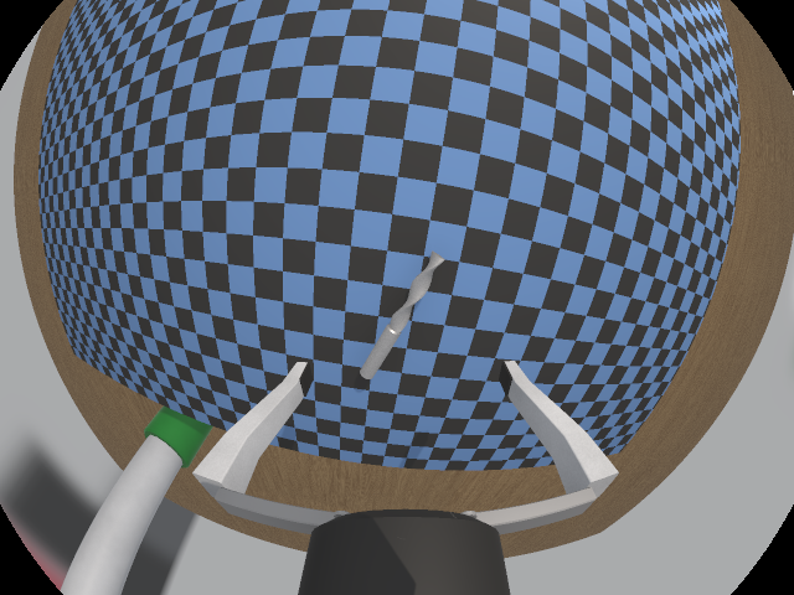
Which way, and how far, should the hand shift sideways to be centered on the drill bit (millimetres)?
left by 4

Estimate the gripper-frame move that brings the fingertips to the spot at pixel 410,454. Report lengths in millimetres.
right by 7, then down by 148, then forward by 54

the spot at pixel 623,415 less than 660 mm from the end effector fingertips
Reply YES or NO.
YES

